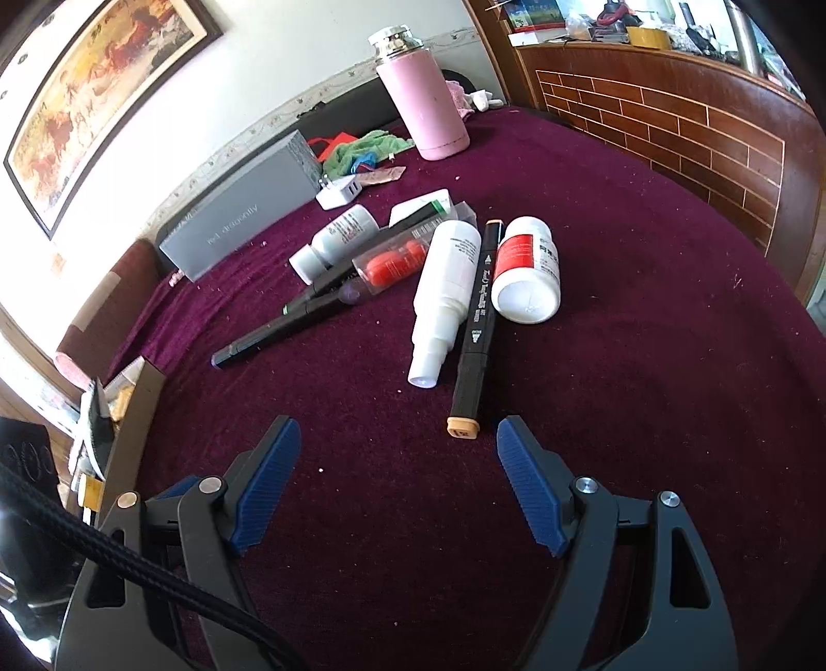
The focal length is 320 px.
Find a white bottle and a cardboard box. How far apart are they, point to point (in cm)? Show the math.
White bottle: pixel (445, 285), depth ≈ 15.9 cm
Cardboard box: pixel (279, 180), depth ≈ 40.0 cm
Gap in the image plane ≈ 28.2 cm
Depth gap = 40.0 - 15.9 = 24.1 cm
Total distance = sqrt(gap in the image plane^2 + depth gap^2) = sqrt(28.2^2 + 24.1^2) = 37.1 cm
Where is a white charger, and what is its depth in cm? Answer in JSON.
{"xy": [339, 192], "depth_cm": 34.5}
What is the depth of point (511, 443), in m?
0.095
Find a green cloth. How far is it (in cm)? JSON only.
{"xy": [382, 143], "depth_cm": 43.8}
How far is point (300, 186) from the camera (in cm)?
41.5
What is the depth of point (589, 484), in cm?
6.7
